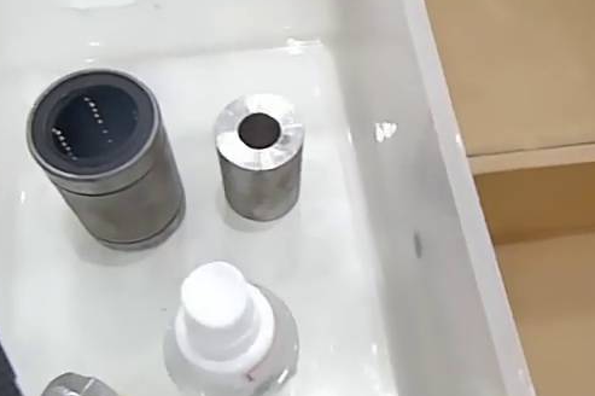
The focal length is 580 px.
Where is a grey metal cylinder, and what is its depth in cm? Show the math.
Position in the image: (123, 202)
Endpoints: (77, 72), (131, 249)
Size in pixels = √((131 - 77)² + (249 - 72)²) = 185 px
Physical size ≈ 8.1 cm
Depth = focal length × physical size / size in pixels = 580 × 8.1 / 185 = 25.4 cm
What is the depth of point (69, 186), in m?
0.227
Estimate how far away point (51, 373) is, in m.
0.261
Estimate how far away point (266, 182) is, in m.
0.258
